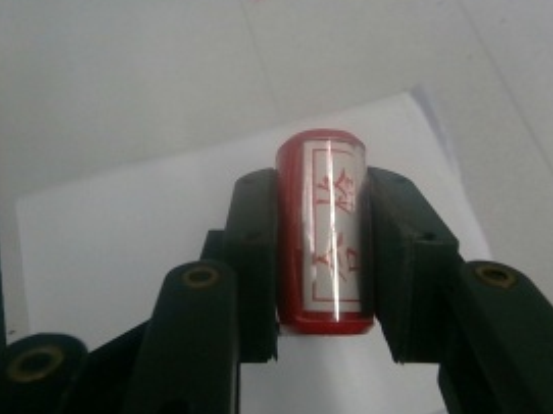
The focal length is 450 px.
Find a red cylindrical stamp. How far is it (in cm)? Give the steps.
Pixel: (325, 276)
Endpoints: (325, 129), (325, 333)
Size in pixels = 333 - 129 = 204 px
Real size: about 4.3 cm
Depth = focal length * real size / size in pixels = 450 * 4.3 / 204 = 9.5 cm
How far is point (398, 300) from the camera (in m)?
0.08
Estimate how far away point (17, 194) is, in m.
0.16
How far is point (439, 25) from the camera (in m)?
0.19
